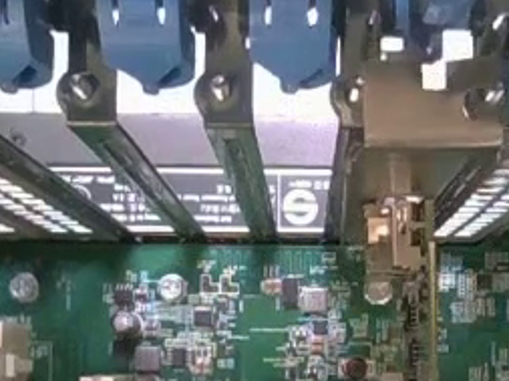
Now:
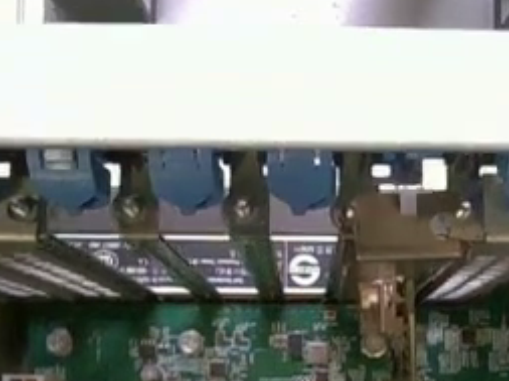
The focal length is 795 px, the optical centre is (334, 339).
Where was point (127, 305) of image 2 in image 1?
[101, 245]
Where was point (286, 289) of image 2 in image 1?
[280, 228]
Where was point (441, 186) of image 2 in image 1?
[468, 57]
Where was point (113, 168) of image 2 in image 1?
[59, 37]
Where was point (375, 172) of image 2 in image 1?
[384, 45]
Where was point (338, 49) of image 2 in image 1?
out of view
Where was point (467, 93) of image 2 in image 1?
out of view
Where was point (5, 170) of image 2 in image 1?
out of view
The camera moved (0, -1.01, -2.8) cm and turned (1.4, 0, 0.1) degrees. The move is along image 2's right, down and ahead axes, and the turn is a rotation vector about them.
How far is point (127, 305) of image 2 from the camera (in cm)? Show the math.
Same point in image 1: (101, 245)
Lens distortion: small
With the camera's turn undone = (101, 245) rotated by (-1.4, 0, -0.1) degrees = (101, 265)
Parallax in y = 265 - 305 = -40 px
Pixels from centre = 265 - 339 = -74 px
Depth = (focal length * move down - pixels from centre * move ahead) / parallax = (795 * (-1.01) - (-74) * (-2.8)) / (-40) = (-802.95 - 207.2) / (-40) = -1010.15 / (-40) = 25.3 cm
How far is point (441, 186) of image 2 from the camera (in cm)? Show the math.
Same point in image 1: (468, 57)
Lens distortion: small
With the camera's turn undone = (468, 57) rotated by (-1.4, 0, -0.1) degrees = (466, 78)
Parallax in y = 78 - 186 = -108 px
Pixels from centre = 78 - 339 = -261 px
Depth = (focal length * move down - pixels from centre * move ahead) / parallax = (795 * (-1.01) - (-261) * (-2.8)) / (-108) = (-802.95 - 730.8) / (-108) = -1533.75 / (-108) = 14.2 cm
